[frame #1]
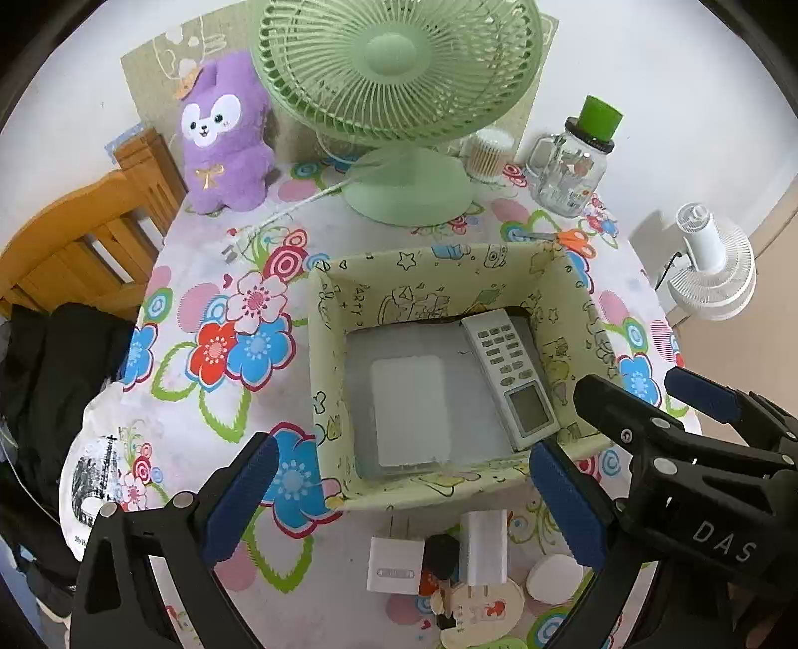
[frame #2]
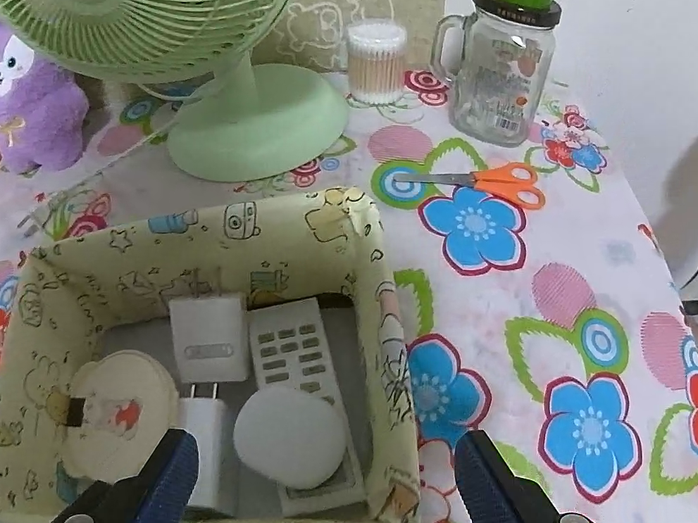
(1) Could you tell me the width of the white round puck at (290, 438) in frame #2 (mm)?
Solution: Around 54 mm.
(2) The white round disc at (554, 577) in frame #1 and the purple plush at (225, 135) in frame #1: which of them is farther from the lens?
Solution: The purple plush.
